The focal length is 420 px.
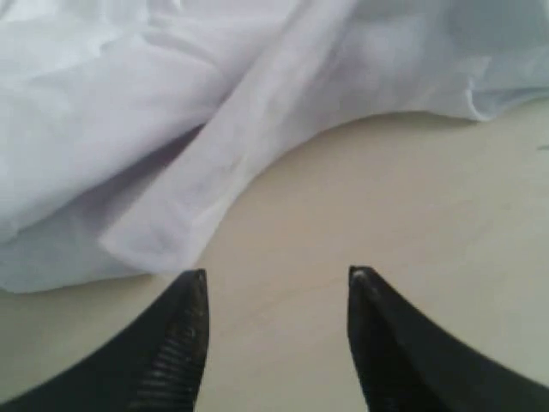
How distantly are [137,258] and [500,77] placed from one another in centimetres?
16.4

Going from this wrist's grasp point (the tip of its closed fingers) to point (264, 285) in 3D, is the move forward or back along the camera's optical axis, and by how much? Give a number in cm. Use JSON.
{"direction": "forward", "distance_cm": 6.3}

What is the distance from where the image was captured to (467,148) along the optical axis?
19.9 centimetres

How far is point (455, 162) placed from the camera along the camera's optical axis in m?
0.197

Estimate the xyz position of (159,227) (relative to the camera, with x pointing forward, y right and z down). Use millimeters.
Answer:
(125, -33, 12)

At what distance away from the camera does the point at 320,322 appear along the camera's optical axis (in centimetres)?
18.5

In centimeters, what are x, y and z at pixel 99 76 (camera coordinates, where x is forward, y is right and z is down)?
(14.1, -5.8, -3.7)

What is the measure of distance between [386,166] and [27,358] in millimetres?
169

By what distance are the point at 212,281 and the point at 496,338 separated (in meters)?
0.132

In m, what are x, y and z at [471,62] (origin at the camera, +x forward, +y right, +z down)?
(0.173, 0.081, -0.051)

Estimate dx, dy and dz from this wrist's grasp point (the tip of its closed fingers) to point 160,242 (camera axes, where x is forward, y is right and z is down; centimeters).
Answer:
(0.8, -3.5, -1.5)

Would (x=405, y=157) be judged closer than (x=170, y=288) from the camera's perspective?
No

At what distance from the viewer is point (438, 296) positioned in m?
0.192

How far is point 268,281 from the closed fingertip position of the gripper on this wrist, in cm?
6.4

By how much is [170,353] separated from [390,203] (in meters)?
0.133

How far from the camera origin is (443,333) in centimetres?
8.2

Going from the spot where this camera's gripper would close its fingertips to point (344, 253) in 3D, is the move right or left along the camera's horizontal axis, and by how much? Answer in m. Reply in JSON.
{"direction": "right", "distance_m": 0.030}

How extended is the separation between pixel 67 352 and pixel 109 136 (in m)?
0.094

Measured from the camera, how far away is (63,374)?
70 mm

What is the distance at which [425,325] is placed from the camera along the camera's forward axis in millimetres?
84

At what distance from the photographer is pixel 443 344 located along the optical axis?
77 millimetres

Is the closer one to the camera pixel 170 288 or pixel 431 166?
pixel 170 288

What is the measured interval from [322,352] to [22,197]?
0.428ft

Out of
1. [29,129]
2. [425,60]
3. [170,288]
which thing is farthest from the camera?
[425,60]

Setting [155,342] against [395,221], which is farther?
[395,221]

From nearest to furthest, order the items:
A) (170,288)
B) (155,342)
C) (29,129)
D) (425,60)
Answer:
(155,342)
(170,288)
(29,129)
(425,60)

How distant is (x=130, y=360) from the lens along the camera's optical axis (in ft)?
0.242
